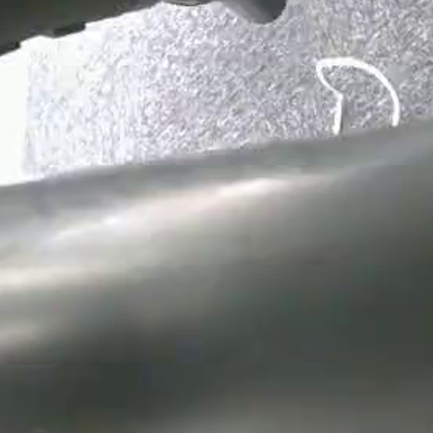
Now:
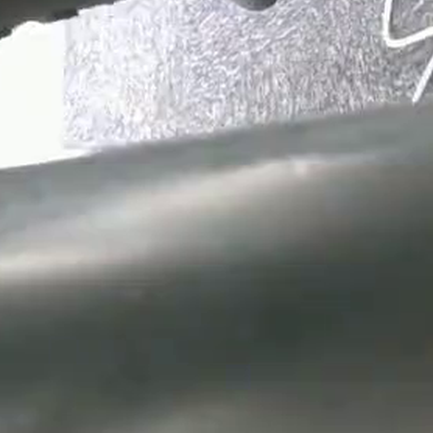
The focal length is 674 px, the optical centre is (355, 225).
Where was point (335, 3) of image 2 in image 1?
[288, 119]
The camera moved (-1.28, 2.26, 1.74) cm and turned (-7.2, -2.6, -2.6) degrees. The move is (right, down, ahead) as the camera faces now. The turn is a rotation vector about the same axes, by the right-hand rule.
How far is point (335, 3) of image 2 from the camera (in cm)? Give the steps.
Match in image 1: (288, 119)
Lens distortion: small
With the camera's turn undone = (288, 119) rotated by (7.2, 2.6, 2.6) degrees = (324, 28)
Disparity in y = 28 − 3 = 25 px
Pixels from centre = 28 − 225 = -197 px
Depth = (focal length × move down − pixels from centre × move ahead) / disparity = (674 × 2.26 − (-197) × 1.74) / 25 = (1523.24 − (-342.78)) / 25 = 1866.02 / 25 = 74.6 cm
